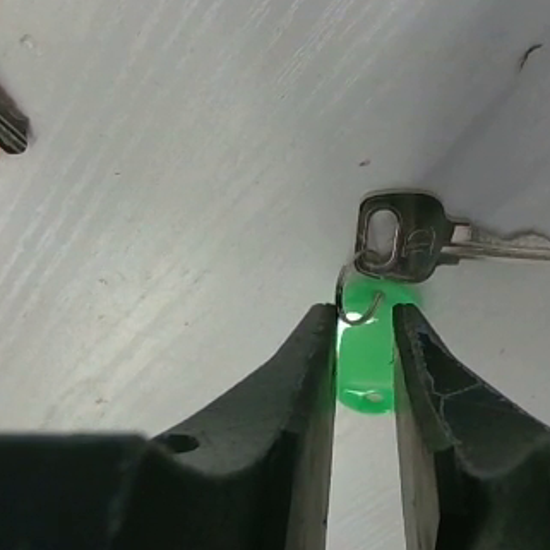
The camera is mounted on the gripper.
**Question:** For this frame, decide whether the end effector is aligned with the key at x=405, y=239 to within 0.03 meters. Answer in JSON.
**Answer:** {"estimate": true}

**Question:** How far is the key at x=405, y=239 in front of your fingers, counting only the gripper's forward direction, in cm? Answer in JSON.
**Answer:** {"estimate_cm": 1.4}

